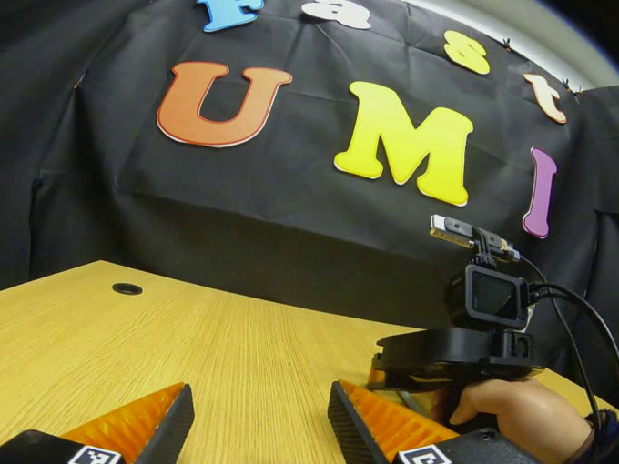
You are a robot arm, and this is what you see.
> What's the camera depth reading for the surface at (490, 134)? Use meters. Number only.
0.675
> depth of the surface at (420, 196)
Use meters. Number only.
0.644
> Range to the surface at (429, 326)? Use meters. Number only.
0.678
